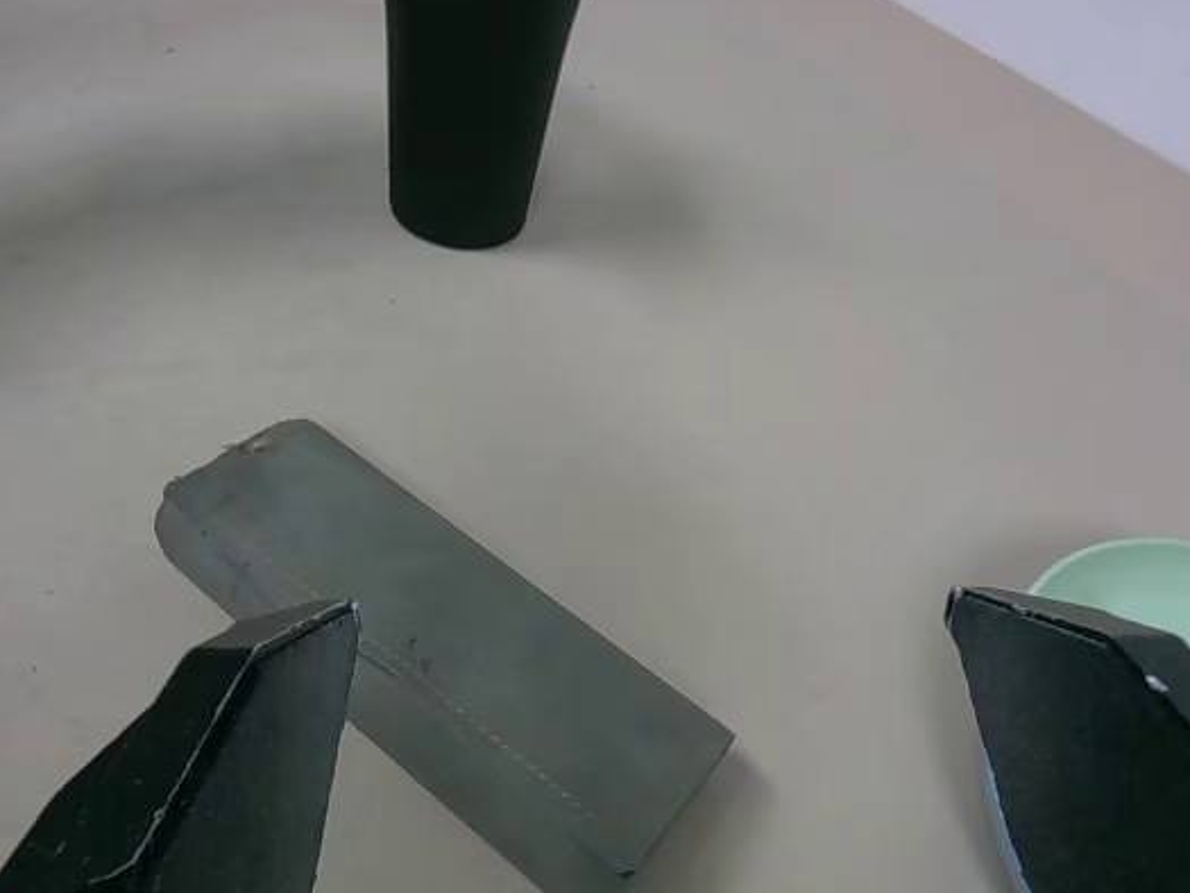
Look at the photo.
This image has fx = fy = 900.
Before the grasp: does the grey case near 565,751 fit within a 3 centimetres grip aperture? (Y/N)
N.
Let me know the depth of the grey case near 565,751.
20.0 centimetres.
